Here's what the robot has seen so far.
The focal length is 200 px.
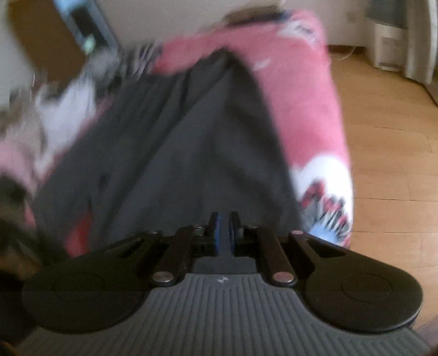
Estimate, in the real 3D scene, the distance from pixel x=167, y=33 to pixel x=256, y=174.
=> approximately 1.822m
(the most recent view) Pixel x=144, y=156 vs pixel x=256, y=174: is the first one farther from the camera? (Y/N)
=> Y
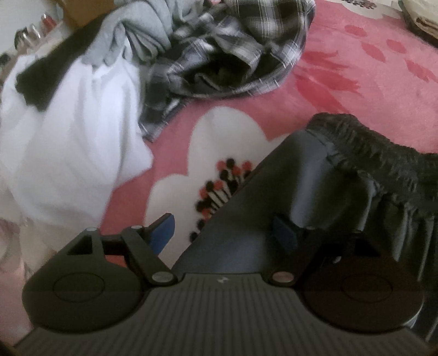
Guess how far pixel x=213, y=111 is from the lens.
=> approximately 0.233m
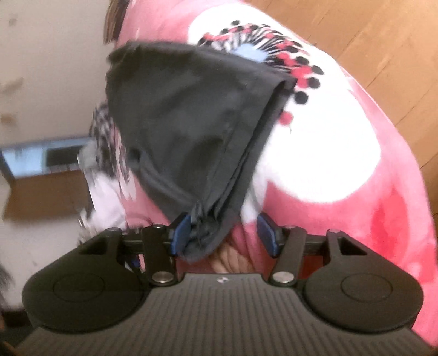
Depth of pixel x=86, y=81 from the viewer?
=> approximately 1.457m
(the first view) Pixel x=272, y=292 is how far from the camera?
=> approximately 0.050m
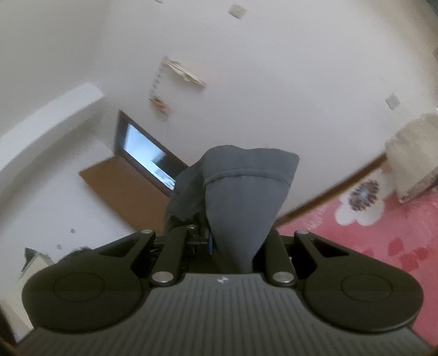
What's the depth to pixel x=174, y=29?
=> approximately 1.180m
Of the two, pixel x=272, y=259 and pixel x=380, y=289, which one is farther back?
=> pixel x=272, y=259
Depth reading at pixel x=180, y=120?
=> approximately 1.701m
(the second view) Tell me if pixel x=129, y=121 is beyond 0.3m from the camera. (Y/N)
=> N
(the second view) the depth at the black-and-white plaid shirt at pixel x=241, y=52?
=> approximately 0.188m
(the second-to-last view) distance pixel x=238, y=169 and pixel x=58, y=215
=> approximately 2.724m
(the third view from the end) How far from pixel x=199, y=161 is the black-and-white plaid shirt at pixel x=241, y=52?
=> approximately 0.125m
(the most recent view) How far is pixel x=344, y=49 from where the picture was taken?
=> approximately 0.859m
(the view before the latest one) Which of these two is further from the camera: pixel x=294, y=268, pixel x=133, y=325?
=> pixel x=294, y=268
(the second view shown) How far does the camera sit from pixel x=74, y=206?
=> approximately 0.192m
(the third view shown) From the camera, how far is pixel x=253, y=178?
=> approximately 0.165m
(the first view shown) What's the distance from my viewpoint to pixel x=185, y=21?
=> approximately 1.338m
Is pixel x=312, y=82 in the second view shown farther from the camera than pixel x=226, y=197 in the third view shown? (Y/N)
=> Y
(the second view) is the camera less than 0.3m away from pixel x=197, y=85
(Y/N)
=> Y
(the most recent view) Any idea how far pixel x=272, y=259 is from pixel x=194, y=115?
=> approximately 1.639m
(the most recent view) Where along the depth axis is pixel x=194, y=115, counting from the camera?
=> approximately 1.613m
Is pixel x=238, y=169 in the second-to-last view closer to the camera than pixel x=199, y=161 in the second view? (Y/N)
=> Y
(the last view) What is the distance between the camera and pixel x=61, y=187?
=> approximately 2.088m
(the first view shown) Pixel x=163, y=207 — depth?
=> approximately 0.260m
